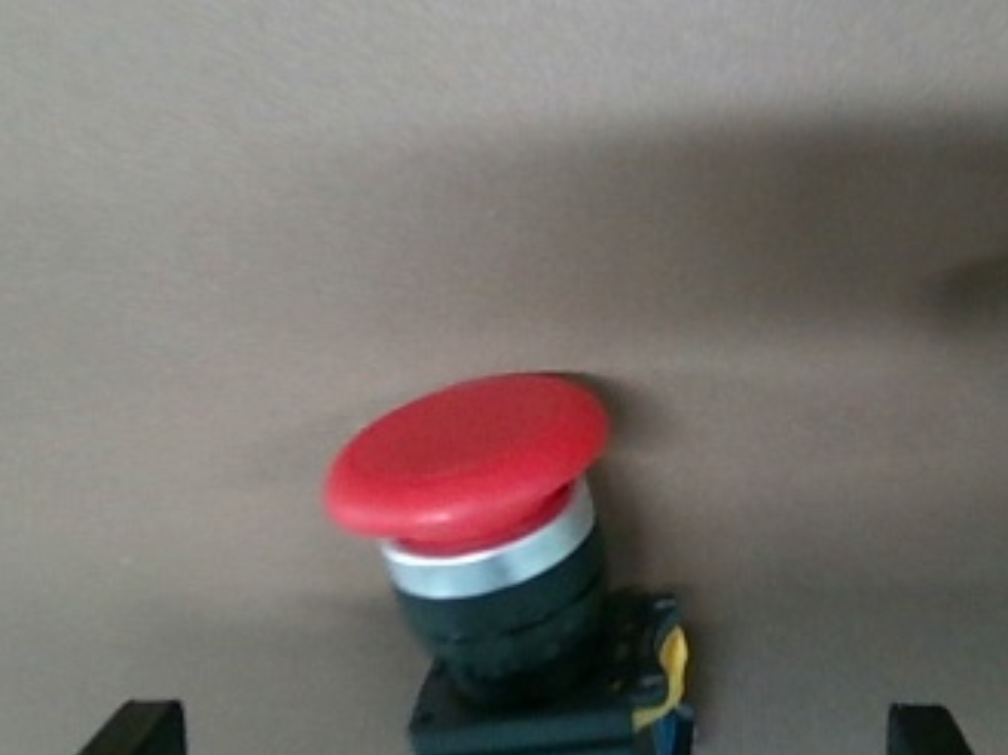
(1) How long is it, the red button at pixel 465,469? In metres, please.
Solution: Approx. 0.039 m
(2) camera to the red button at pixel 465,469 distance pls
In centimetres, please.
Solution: Approx. 15.4 cm
